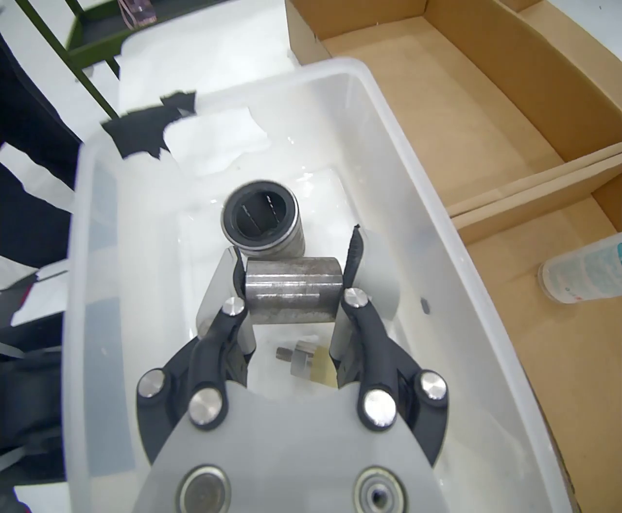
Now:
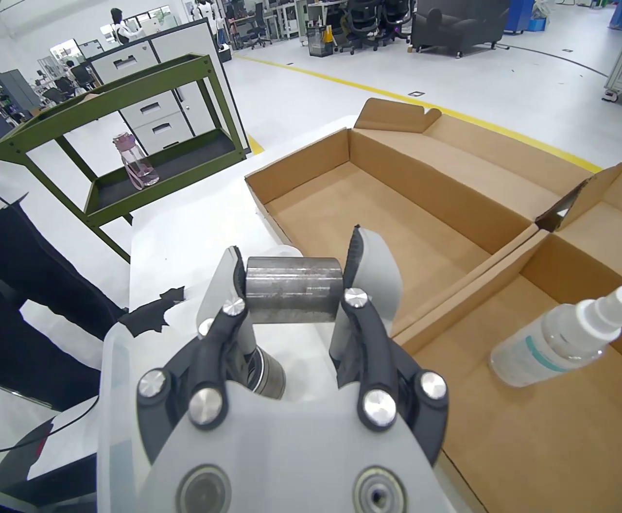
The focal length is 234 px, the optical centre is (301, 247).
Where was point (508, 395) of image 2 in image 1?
[548, 308]
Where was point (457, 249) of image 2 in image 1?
[533, 150]
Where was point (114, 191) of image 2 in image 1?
[102, 29]
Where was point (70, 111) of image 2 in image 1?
out of view
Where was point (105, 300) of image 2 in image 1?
hidden
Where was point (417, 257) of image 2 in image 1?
[485, 147]
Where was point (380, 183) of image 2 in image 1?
[456, 52]
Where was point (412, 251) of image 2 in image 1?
[481, 140]
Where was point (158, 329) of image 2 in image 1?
[156, 156]
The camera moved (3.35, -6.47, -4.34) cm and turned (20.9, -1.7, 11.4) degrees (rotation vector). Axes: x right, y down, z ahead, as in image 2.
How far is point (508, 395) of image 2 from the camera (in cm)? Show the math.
Match in image 1: (548, 308)
Lens distortion: too large to triangulate
Estimated depth ≈ 18.5 cm
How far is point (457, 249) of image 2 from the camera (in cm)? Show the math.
Match in image 1: (533, 150)
Lens distortion: too large to triangulate
Estimated depth ≈ 28.2 cm
